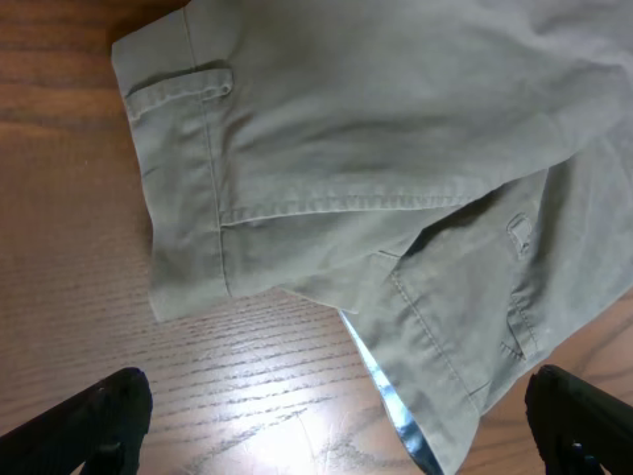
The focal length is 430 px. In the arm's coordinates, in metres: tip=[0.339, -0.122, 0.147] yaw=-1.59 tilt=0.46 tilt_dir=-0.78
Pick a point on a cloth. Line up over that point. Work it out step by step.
Cloth: pixel (497, 147)
Spot straight below the gripper: (257, 272)
Offset right in the picture: about 0.147 m
Offset up in the picture: about 0.068 m
Picture right, in the arm's axes = (cos(yaw), sin(yaw)) = (cos(-1.59), sin(-1.59)) = (-0.019, -1.000)
Picture up, in the arm's axes = (-sin(yaw), cos(yaw)) = (1.000, -0.019)
Move = offset right * picture right + offset up * picture up = 0.147 * (-0.019, -1.000) + 0.068 * (1.000, -0.019) = (0.065, -0.148) m
Goal = tip + move = (0.339, -0.122) + (0.065, -0.148) = (0.404, -0.270) m
Length of the move = sqrt(0.065^2 + (-0.148)^2) = 0.162 m
Lined up before moving (within 0.02 m)? 0.162 >= 0.02, so no
